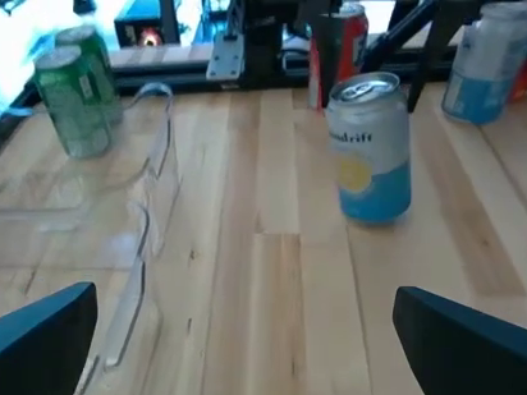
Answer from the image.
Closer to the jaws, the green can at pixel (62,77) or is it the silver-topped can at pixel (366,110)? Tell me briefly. Nearer: the silver-topped can
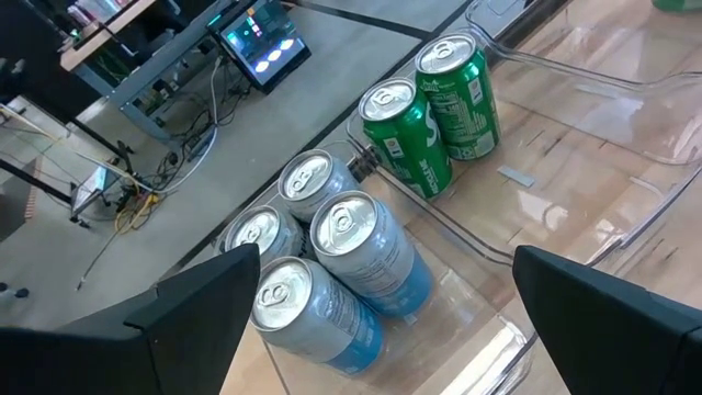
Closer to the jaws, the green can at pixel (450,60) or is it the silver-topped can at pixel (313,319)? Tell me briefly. Nearer: the silver-topped can
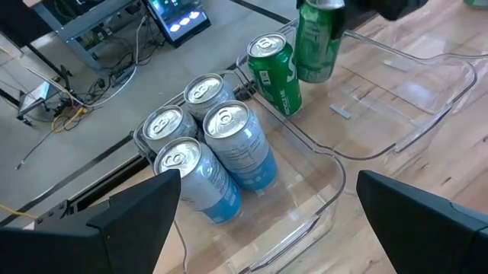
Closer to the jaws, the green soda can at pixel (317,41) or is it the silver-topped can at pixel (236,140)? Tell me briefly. Nearer: the silver-topped can
